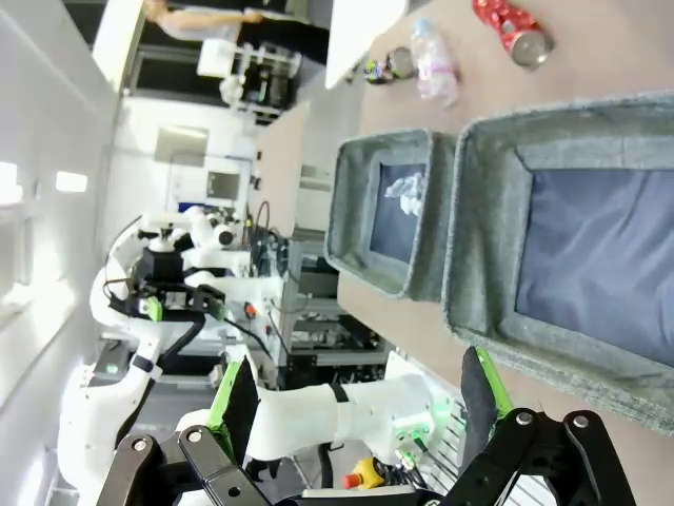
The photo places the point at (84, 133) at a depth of 356 cm.
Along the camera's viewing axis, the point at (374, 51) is 68 cm out.
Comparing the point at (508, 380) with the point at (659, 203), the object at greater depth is the point at (508, 380).
